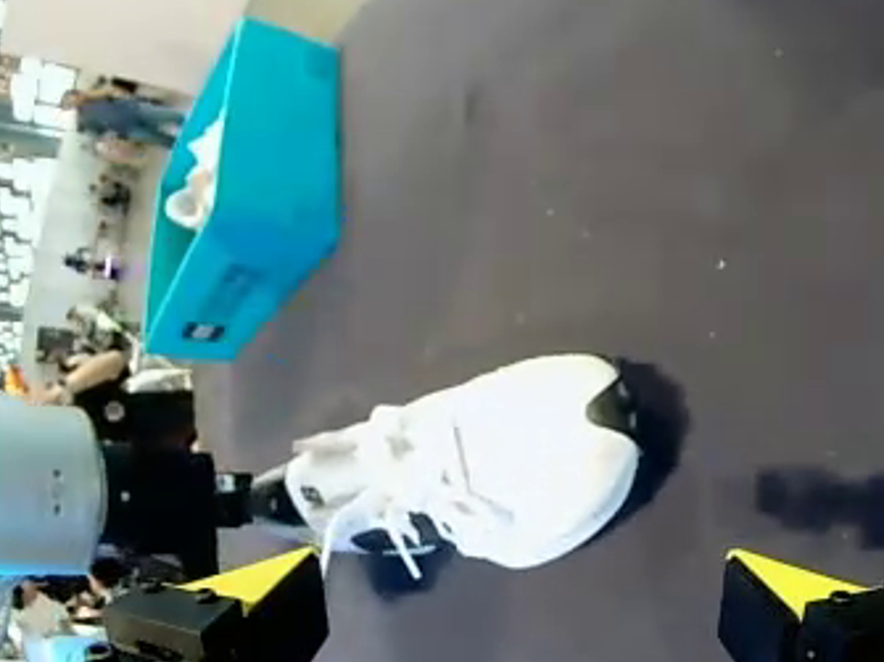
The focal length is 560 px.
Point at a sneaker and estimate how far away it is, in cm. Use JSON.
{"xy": [489, 462], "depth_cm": 26.1}
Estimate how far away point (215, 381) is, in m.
0.798
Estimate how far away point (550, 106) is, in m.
0.347
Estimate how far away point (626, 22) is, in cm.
30.9
